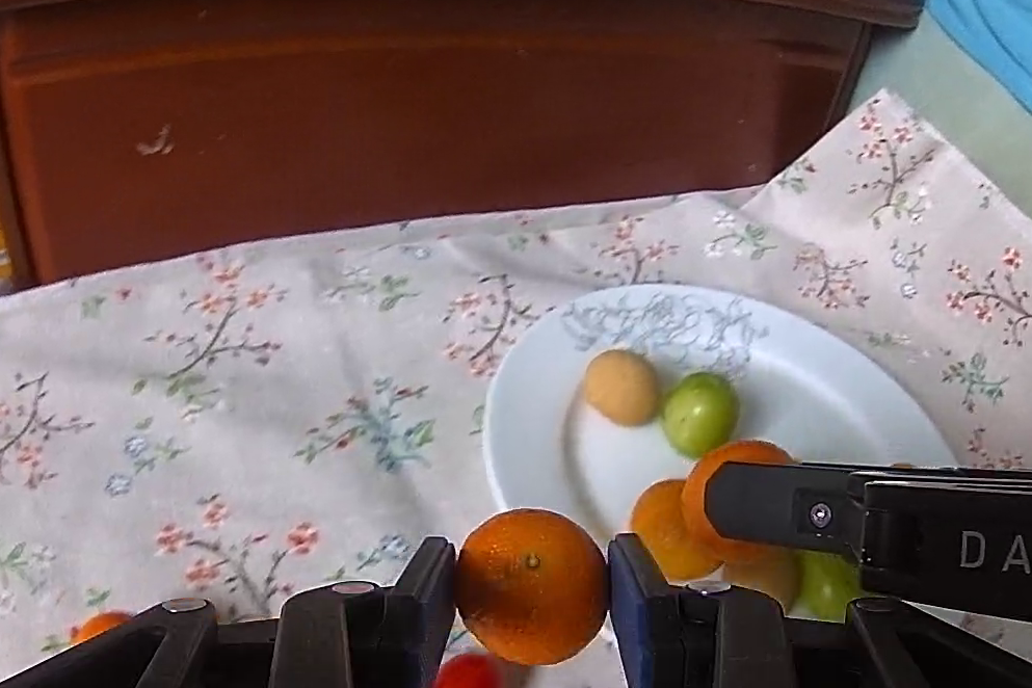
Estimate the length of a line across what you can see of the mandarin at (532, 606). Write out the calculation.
True span ≈ 3.1 cm
Opposite edges: (532, 509), (532, 664)
Span in pixels = 664 - 509 = 155 px
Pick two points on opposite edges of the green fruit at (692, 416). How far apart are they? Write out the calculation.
True span ≈ 3.0 cm
Opposite edges: (665, 433), (735, 391)
Span in pixels = √((735 - 665)² + (433 - 391)²) = 82 px
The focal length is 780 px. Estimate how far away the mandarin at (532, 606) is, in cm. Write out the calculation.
Distance = focal length × true span / span in pixels = 780 × 3.1 / 155 = 15.6 cm
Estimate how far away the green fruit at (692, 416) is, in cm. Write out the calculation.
Distance = focal length × true span / span in pixels = 780 × 3.0 / 82 = 28.5 cm
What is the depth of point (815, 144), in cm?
44.3
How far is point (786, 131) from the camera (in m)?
0.427
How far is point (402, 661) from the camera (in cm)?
10.4
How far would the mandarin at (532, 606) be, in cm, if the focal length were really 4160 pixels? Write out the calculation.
Distance = focal length × true span / span in pixels = 4160 × 3.1 / 155 = 83.2 cm
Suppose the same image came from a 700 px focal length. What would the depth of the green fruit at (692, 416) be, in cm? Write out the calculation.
Distance = focal length × true span / span in pixels = 700 × 3.0 / 82 = 25.6 cm
